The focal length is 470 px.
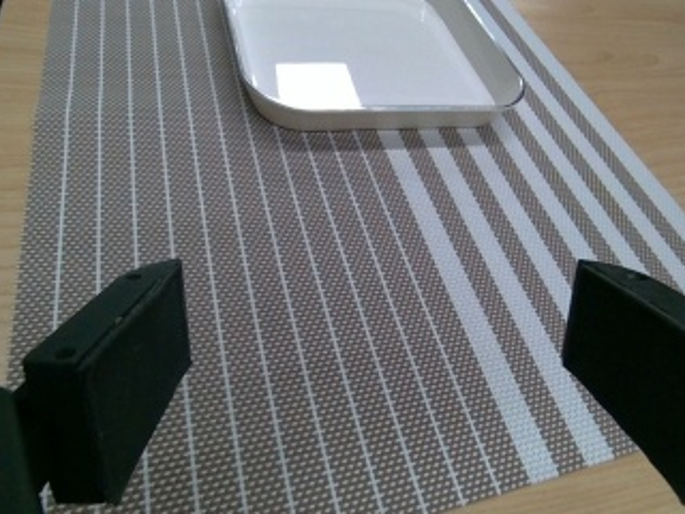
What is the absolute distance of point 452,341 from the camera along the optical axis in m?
0.173

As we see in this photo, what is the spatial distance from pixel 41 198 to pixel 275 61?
0.447 feet

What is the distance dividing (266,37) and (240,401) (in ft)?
0.669

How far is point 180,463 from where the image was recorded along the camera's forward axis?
0.133 metres

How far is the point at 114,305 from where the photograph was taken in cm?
7.4

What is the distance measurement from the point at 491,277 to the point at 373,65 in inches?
5.67

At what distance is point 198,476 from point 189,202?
102 millimetres

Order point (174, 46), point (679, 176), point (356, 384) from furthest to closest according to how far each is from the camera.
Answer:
point (679, 176) → point (174, 46) → point (356, 384)

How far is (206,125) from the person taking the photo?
21.2 cm

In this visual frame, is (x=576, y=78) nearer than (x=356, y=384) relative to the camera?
No

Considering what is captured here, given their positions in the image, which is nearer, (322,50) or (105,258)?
(105,258)

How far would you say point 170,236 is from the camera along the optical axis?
0.573 ft

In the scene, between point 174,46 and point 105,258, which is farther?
point 174,46

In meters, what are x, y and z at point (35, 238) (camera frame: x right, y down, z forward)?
(-0.110, -0.006, 0.164)

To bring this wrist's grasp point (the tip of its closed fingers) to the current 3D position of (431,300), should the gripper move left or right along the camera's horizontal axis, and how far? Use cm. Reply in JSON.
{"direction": "right", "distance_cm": 2.6}

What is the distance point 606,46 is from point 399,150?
22.0 cm

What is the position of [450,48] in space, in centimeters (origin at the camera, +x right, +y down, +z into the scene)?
(6.7, -13.1, 29.1)

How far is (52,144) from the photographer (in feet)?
0.618

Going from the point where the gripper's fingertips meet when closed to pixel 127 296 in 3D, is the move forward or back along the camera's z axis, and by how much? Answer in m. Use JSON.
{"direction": "back", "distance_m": 0.037}

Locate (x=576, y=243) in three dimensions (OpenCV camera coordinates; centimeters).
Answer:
(10.8, -0.6, 21.4)

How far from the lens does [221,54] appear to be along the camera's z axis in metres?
0.243

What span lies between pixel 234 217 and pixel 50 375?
0.425ft

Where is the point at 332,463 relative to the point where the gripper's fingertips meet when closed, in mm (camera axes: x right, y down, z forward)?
(-11, 55, 27)

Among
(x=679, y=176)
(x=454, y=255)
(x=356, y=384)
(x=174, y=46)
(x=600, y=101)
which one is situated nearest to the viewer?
(x=356, y=384)

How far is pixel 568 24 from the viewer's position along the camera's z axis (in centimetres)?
34.4

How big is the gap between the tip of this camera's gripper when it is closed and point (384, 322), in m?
0.061

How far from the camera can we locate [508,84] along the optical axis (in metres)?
0.256
